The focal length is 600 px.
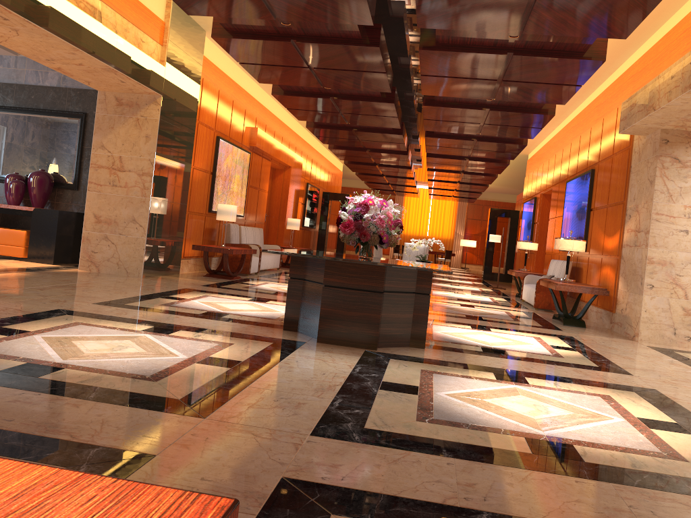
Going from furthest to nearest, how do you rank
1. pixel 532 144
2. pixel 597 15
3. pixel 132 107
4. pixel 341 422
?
1. pixel 532 144
2. pixel 132 107
3. pixel 597 15
4. pixel 341 422

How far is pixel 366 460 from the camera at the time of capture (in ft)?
8.20

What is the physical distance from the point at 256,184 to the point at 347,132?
2518 mm

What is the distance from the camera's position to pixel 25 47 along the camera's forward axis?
7013 mm

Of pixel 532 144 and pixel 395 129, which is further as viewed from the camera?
pixel 532 144

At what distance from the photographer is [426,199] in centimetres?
3234

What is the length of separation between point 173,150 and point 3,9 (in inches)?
153

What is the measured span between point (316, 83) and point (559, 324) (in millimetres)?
5189

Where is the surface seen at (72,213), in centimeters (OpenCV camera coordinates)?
(-446, -35, 977)

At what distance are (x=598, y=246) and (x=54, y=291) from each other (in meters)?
7.97

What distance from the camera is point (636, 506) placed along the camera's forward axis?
2.32 metres

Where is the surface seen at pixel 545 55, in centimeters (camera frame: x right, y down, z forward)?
(235, -211, 703)

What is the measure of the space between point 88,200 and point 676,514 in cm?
867

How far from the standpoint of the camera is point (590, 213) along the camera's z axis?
10.4 metres

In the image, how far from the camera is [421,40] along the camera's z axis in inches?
285

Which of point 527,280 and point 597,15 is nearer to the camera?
point 597,15

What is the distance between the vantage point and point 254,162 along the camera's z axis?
543 inches

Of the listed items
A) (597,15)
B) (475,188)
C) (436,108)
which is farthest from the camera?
(475,188)

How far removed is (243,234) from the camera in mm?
12593

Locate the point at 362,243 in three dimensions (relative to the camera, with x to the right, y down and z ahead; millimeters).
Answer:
(154, 81, 5563)

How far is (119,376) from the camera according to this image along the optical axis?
3375 millimetres

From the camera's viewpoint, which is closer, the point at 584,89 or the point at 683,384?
the point at 683,384

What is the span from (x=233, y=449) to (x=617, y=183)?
323 inches
